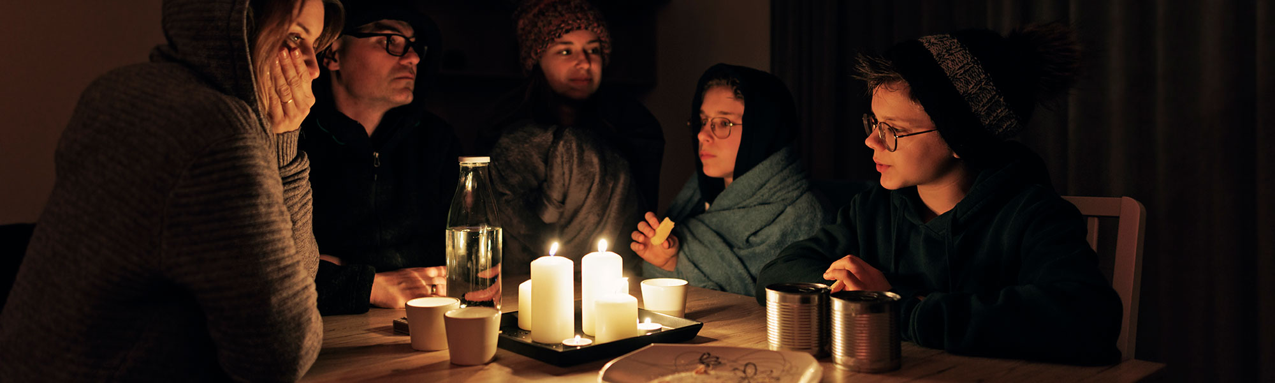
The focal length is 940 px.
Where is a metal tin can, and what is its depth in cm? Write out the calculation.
Position in the image: (866, 330)
Endpoints: (859, 291), (872, 371)
Apparent span = √((872 - 859)² + (371 - 291)²) = 81 px
Actual span ≈ 10.0 cm
Distance from the camera = focal length × actual span / apparent span = 940 × 10.0 / 81 = 116.0 cm
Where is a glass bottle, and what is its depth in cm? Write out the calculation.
Position in the image: (473, 237)
Endpoints: (472, 157), (474, 305)
Apparent span = √((474 - 472)² + (305 - 157)²) = 148 px
Actual span ≈ 23.4 cm
Distance from the camera = focal length × actual span / apparent span = 940 × 23.4 / 148 = 148.6 cm
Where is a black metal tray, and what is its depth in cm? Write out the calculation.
Position in the image: (593, 351)
Endpoints: (496, 343), (702, 325)
Apparent span = √((702 - 496)² + (343 - 325)²) = 207 px
Actual span ≈ 27.7 cm
Distance from the camera = focal length × actual span / apparent span = 940 × 27.7 / 207 = 125.8 cm
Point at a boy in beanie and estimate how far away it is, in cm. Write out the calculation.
Position in the image: (968, 207)
Endpoints: (927, 36), (1001, 355)
Apparent span = √((1001 - 927)² + (355 - 36)²) = 327 px
Actual span ≈ 49.9 cm
Distance from the camera = focal length × actual span / apparent span = 940 × 49.9 / 327 = 143.4 cm
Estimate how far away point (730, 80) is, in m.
2.16
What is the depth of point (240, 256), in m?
0.97
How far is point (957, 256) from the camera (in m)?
1.46
